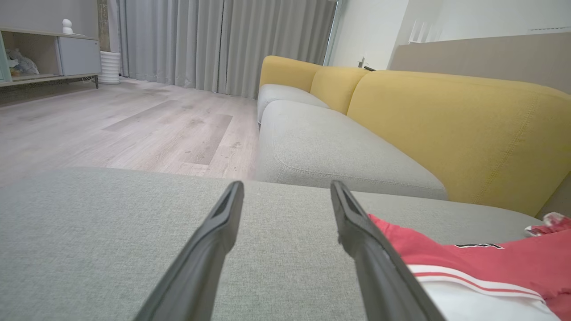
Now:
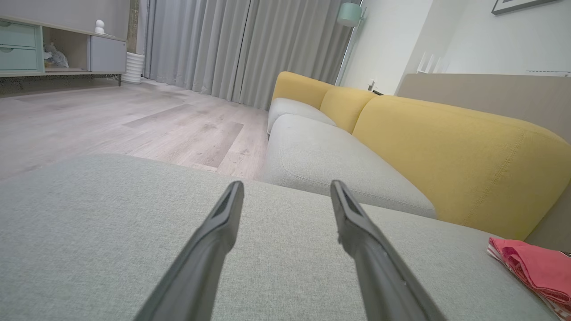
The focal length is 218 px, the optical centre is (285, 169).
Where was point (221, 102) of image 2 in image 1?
[207, 95]
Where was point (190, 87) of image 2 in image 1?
[172, 82]
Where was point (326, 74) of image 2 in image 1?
[313, 55]
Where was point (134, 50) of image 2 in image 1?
[108, 48]
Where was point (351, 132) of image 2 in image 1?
[346, 113]
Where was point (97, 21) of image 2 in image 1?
[63, 21]
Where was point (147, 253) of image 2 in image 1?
[103, 311]
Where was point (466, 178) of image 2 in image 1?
[476, 152]
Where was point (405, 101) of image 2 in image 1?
[401, 74]
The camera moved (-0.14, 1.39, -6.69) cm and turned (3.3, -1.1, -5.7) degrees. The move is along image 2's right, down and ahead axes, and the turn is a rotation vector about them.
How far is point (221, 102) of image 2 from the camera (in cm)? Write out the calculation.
Same point in image 1: (207, 95)
Lens distortion: small
Without the rotation = (207, 95) rotated by (-3.3, 1.1, 5.7) degrees = (220, 102)
Shift in x = 220 - 221 = -1 px, too small to triangulate
Depth by eye ≈ 315.1 cm
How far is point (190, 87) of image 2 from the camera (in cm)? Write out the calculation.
Same point in image 1: (172, 82)
Lens distortion: small
Without the rotation = (172, 82) rotated by (-3.3, 1.1, 5.7) degrees = (188, 87)
Shift in x = 188 - 190 = -2 px, too small to triangulate
Depth by eye ≈ 342.3 cm
